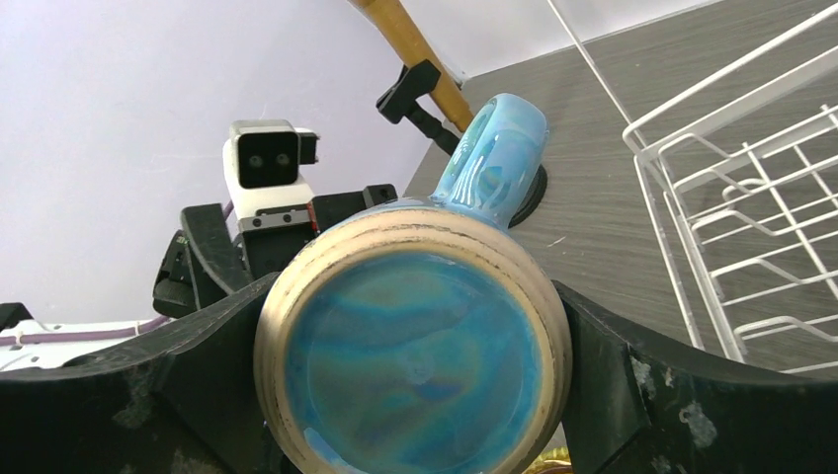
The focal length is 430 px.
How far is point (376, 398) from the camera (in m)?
0.100
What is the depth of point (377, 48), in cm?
86.3
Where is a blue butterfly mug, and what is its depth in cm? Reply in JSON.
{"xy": [411, 353], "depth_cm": 10.0}
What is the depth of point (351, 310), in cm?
9.8
